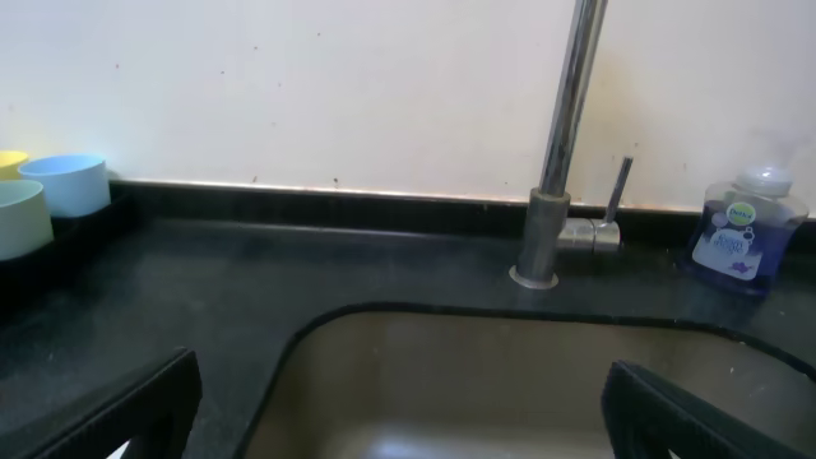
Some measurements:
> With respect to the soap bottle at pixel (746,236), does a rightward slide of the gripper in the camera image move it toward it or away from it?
toward it
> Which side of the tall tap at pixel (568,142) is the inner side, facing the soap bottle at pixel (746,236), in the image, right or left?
right
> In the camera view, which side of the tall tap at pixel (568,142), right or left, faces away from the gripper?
right
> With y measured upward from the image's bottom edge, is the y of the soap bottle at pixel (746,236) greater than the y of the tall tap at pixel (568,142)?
no
